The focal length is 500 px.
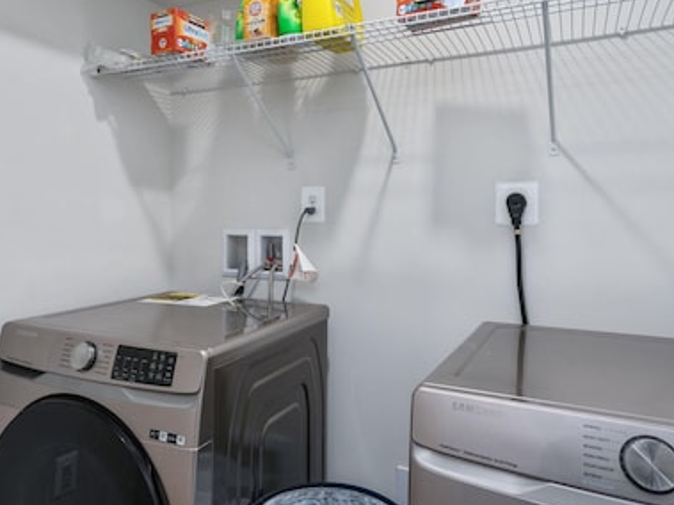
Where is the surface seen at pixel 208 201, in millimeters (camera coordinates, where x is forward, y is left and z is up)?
(1999, 526, 209)

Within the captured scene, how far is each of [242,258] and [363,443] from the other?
31.0 inches

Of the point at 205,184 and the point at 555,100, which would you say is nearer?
the point at 555,100

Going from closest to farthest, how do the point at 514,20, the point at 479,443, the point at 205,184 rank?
the point at 479,443, the point at 514,20, the point at 205,184

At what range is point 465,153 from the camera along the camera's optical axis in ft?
5.17

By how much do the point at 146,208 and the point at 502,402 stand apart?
1579 mm

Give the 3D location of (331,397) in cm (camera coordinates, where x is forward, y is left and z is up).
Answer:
(177, 3, -50)

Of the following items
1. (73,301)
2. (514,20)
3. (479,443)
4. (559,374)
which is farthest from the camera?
(73,301)

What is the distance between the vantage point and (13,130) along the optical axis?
56.9 inches

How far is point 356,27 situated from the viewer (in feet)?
4.31

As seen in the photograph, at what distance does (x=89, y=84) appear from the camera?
1.70 meters

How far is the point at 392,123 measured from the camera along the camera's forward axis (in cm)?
166

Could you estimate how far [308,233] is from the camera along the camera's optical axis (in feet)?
5.92

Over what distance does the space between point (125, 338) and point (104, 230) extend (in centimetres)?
73

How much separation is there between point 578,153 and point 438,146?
0.39 metres

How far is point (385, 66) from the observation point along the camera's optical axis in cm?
166

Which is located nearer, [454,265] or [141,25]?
[454,265]

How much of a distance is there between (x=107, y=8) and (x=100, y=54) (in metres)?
0.24

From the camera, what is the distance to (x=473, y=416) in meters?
0.86

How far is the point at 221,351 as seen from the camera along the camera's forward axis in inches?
45.5

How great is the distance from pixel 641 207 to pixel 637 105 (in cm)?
27

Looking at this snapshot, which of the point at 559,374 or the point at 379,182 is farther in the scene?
the point at 379,182

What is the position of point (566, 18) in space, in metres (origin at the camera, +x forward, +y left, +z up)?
(1.41, -0.62, 0.64)
